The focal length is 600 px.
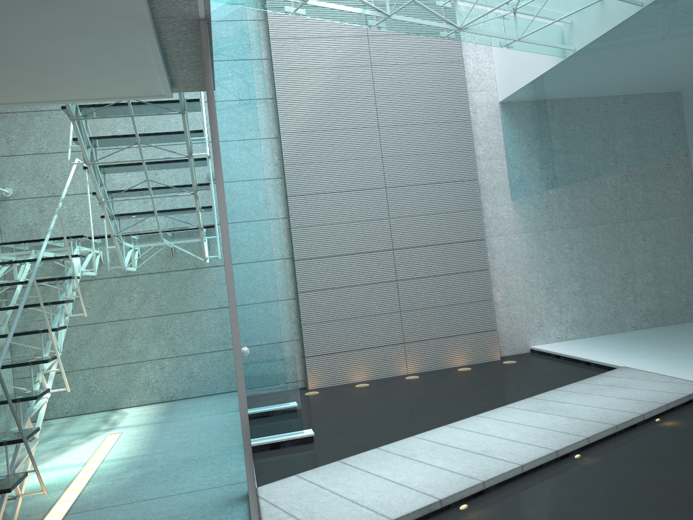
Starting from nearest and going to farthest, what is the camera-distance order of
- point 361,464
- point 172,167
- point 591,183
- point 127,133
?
point 361,464 → point 172,167 → point 127,133 → point 591,183

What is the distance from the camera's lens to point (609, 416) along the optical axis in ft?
11.8

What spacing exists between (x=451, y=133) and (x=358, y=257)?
1.62 m

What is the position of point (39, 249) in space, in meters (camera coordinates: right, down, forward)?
(-2.62, 0.09, 5.11)

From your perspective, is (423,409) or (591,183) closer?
(423,409)

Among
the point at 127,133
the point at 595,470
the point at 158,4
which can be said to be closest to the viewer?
the point at 158,4

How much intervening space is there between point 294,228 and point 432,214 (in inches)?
55.6

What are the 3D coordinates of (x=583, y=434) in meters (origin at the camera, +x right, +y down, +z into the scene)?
(1.30, 1.07, 3.30)

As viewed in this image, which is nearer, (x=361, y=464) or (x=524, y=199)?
(x=361, y=464)

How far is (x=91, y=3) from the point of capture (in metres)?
1.94

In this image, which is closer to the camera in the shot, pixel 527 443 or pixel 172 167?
pixel 527 443

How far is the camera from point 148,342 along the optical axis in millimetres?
5620

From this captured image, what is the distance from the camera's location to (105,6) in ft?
6.47

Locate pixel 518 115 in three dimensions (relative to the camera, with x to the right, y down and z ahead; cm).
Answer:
(176, -127, 614)

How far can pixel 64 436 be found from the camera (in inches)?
185

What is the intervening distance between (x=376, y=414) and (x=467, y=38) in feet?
9.57

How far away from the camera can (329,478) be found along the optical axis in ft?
10.1

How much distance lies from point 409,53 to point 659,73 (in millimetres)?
2604

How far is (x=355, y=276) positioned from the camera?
5.87 m

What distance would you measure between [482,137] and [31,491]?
5112mm

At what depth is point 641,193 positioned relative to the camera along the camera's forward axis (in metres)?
6.78

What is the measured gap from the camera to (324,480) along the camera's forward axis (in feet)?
9.99

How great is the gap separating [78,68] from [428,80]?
4.27 meters
